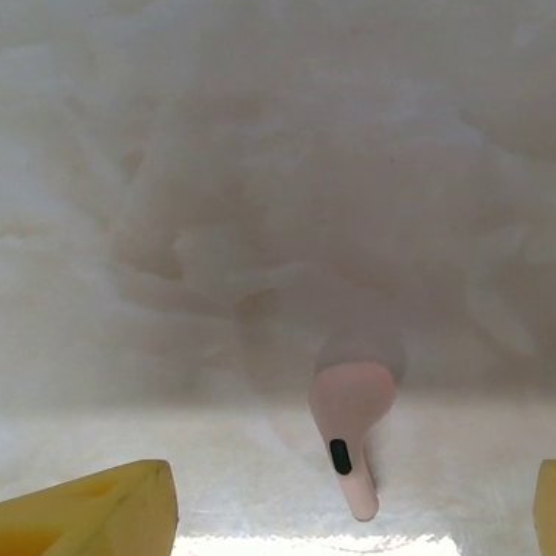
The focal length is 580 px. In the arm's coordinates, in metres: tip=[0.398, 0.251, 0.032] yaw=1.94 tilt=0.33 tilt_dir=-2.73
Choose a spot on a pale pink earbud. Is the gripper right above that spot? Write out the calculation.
Pale pink earbud: pixel (353, 432)
Where the gripper would land: (357, 461)
Gap right in the image ≈ -0.001 m
Gap up in the image ≈ 0.004 m
Image right, in the arm's axes = (cos(yaw), sin(yaw)) = (cos(1.94), sin(1.94)) = (-0.361, 0.933)
Image up, in the arm's axes = (-sin(yaw), cos(yaw)) = (-0.933, -0.361)
Move = gap right × image right + gap up × image up = -0.001 × (-0.361, 0.933) + 0.004 × (-0.933, -0.361) = (-0.003, -0.002) m
Goal = tip + move = (0.398, 0.251) + (-0.003, -0.002) = (0.395, 0.249) m
Length of the move = √((-0.003)² + (-0.002)²) = 0.004 m
Lined up (within 0.02 m)? 0.004 < 0.02, so yes
